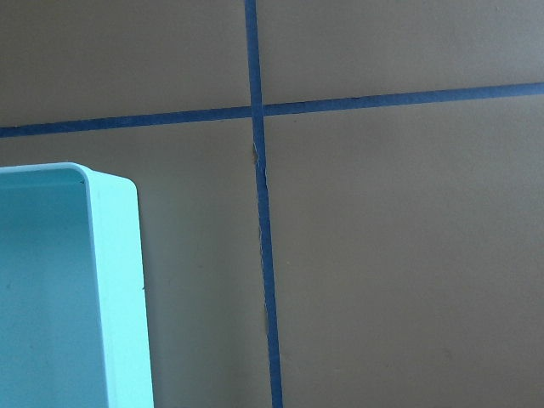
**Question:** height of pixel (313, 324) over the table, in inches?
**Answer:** 0.0

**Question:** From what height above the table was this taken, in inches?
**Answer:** 14.5

